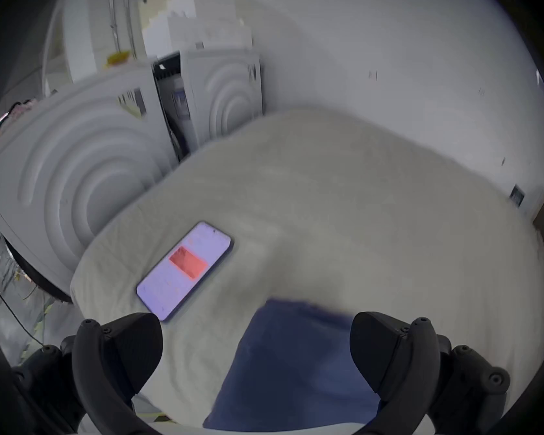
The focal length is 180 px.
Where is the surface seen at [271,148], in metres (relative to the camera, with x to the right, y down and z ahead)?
(0.002, -0.192, 0.486)

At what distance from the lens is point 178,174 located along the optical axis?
407mm

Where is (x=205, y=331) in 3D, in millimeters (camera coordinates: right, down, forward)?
(-80, 141, 188)

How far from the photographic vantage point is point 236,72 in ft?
2.108

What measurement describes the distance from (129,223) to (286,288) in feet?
1.063

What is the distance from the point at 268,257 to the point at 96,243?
351 millimetres

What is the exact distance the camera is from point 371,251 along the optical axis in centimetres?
27.1

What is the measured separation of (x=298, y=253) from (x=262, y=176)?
20.0 centimetres

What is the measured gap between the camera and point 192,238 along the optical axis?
10.86 inches

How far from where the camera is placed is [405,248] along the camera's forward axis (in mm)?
272

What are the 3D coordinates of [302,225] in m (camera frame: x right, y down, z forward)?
(0.052, 0.013, 0.306)

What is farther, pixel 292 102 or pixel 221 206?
pixel 292 102

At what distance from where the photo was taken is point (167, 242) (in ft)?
0.892

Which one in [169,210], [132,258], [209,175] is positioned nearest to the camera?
[132,258]

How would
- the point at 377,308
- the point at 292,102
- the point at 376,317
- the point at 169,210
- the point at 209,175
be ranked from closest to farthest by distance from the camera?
the point at 376,317 < the point at 377,308 < the point at 169,210 < the point at 209,175 < the point at 292,102

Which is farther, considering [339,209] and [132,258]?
[339,209]

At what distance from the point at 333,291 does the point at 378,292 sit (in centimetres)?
7.2

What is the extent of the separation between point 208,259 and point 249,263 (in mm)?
60

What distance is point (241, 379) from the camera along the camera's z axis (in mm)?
126

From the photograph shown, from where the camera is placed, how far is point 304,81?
0.860 metres

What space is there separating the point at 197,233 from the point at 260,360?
0.696 feet

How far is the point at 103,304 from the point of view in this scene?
0.603 feet
